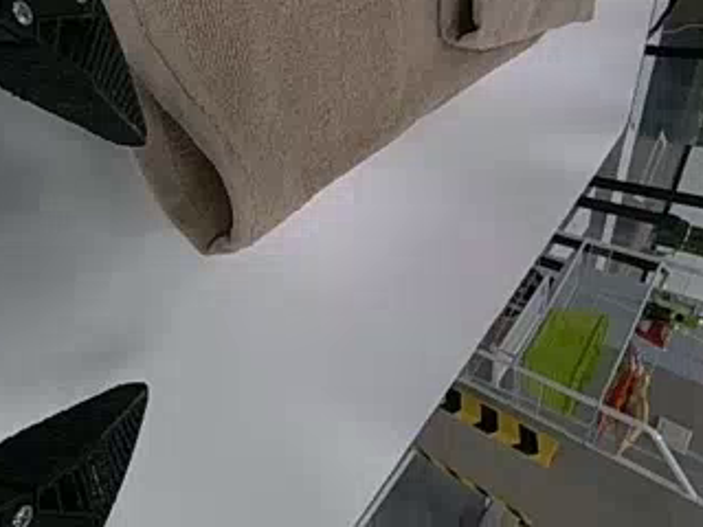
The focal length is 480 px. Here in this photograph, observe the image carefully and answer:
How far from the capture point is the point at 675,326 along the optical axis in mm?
1779

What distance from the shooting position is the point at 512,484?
2.43 meters

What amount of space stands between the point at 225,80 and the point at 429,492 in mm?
3964

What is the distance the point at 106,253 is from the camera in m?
0.22

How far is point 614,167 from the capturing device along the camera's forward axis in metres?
5.06

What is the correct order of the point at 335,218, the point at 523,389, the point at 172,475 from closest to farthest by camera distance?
1. the point at 172,475
2. the point at 335,218
3. the point at 523,389

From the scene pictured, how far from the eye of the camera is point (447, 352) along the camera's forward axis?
1.992 ft

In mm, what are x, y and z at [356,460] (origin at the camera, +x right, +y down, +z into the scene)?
(5, 205, 497)

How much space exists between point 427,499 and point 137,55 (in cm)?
404.8

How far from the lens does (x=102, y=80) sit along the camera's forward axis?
149 millimetres

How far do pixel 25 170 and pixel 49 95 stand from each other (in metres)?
0.05

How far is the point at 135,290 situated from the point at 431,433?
2.67 metres

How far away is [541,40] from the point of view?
1.757 feet

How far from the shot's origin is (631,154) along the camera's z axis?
550.4cm

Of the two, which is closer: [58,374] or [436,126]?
[58,374]

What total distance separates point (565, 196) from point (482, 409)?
5.546ft

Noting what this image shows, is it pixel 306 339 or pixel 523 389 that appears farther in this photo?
pixel 523 389

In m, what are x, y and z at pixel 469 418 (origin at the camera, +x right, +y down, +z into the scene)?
(0.560, 0.740, 2.297)

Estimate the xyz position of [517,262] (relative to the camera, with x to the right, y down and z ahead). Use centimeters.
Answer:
(24.6, -0.2, 71.7)

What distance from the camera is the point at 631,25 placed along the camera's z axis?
807 mm

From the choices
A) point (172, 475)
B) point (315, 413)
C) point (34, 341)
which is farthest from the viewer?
point (315, 413)

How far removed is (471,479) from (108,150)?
2934 millimetres
